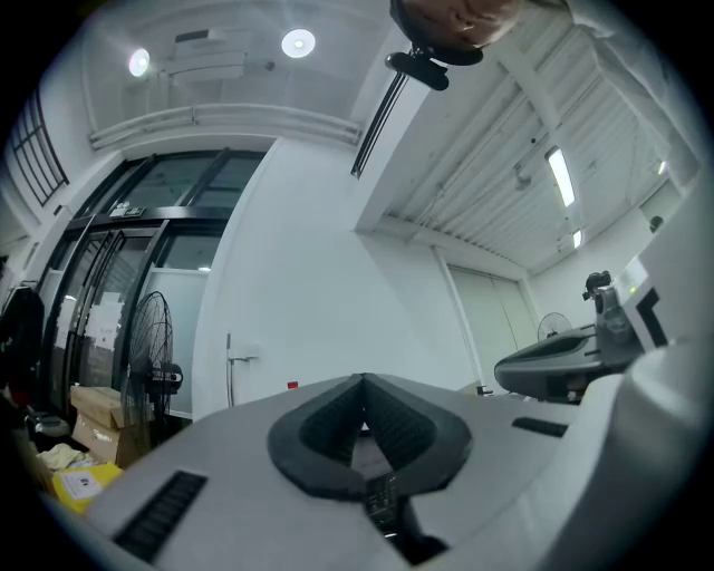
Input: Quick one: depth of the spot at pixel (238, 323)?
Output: 90 cm
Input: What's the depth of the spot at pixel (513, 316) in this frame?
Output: 273 cm
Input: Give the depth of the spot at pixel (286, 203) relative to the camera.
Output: 147 cm
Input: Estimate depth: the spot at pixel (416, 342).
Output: 134 cm
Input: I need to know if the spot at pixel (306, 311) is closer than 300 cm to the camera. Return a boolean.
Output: true
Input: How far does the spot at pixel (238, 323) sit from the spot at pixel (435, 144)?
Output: 201 cm
